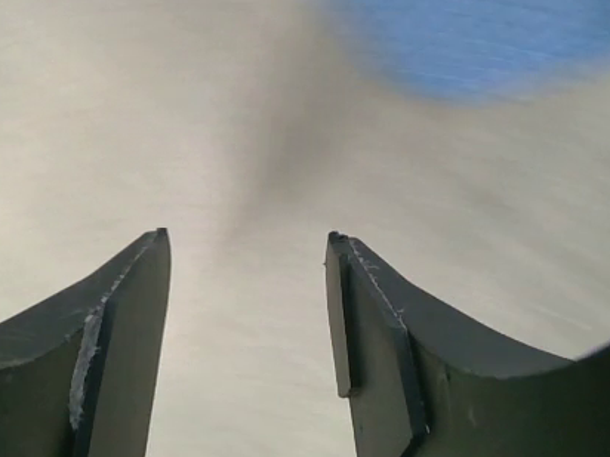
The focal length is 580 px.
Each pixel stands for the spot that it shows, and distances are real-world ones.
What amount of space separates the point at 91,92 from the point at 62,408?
21.2 cm

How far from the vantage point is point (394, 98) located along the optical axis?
0.830ft

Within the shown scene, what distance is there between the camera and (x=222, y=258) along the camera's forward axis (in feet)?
0.875

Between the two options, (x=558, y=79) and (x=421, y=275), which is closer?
(x=558, y=79)

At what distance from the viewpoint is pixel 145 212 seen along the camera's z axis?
0.263 meters

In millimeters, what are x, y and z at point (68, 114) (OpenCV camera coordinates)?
(-108, -52, 254)

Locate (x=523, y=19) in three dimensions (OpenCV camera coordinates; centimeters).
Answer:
(8.4, -8.1, 22.4)

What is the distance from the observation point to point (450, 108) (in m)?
0.254

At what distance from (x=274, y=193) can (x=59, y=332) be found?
0.605 feet

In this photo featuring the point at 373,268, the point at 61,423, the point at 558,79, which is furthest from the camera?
the point at 558,79

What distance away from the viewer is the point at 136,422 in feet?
0.372

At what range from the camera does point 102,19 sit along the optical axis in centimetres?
24.6

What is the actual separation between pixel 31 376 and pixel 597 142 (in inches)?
10.04

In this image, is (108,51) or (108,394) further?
(108,51)

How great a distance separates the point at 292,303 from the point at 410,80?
0.113 m

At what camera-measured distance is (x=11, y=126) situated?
25.5 centimetres

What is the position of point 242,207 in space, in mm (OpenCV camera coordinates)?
(-29, -10, 262)

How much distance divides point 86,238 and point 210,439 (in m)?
0.113

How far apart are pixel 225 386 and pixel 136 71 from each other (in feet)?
0.499

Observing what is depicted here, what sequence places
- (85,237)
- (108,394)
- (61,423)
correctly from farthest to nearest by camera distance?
(85,237)
(108,394)
(61,423)

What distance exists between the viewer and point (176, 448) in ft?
0.934

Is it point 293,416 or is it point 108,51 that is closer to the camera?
point 108,51

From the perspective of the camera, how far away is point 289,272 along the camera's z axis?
268mm
